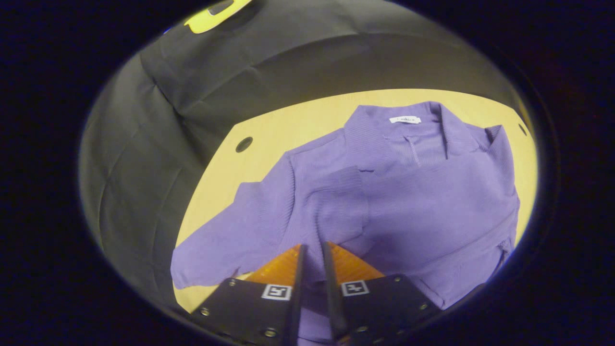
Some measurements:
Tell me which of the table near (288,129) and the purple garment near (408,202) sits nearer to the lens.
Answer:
the purple garment
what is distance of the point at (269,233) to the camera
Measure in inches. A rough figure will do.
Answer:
roughly 7in
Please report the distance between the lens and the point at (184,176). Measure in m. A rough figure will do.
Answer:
roughly 0.62m
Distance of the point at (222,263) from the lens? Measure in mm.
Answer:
roughly 170mm
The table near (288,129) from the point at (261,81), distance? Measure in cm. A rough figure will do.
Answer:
roughly 22cm
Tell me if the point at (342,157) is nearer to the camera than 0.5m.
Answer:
yes
